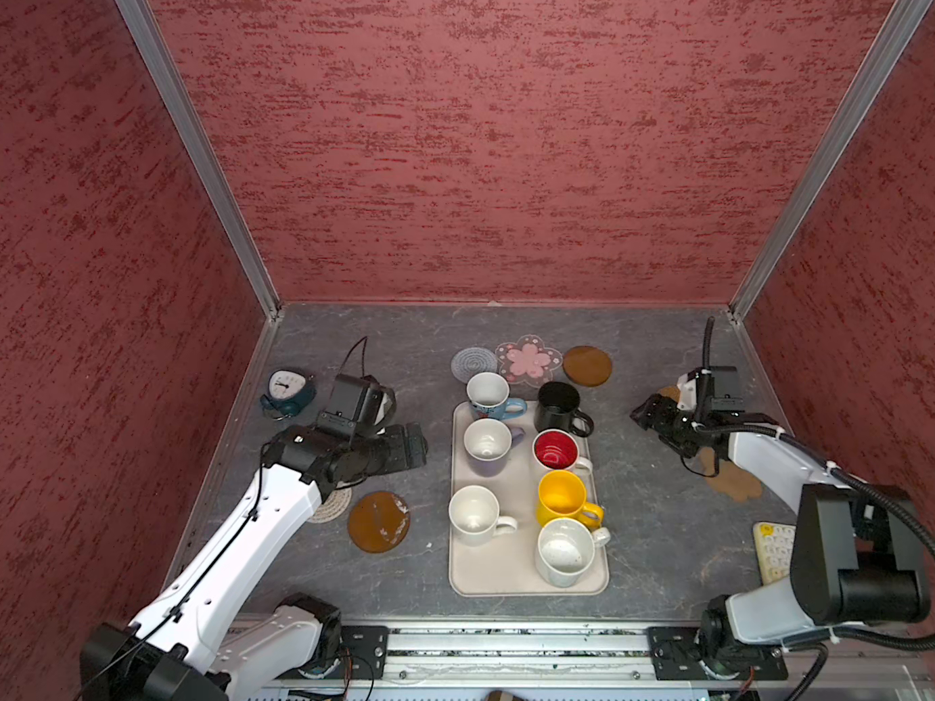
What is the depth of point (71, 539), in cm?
67.3
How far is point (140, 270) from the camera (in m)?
0.80
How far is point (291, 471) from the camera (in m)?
0.52
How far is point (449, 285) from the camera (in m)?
1.23
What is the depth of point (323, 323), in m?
1.21
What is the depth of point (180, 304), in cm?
91.0
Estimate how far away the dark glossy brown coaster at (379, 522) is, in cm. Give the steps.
Edges: (347, 522), (411, 522)
Actual span ≈ 11.9 cm
Span in the image = 411 − 347 = 64 px
Focal length ≈ 490 px
Depth = focal length × actual span / span in the image = 490 × 11.9 / 64 = 91.1 cm
